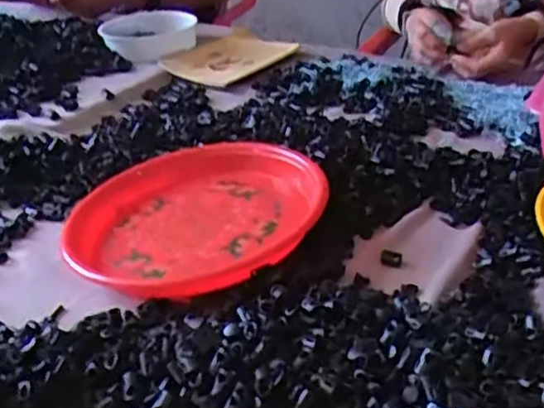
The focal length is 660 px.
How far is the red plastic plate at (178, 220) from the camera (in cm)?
64.8
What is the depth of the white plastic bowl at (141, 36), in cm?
112.0
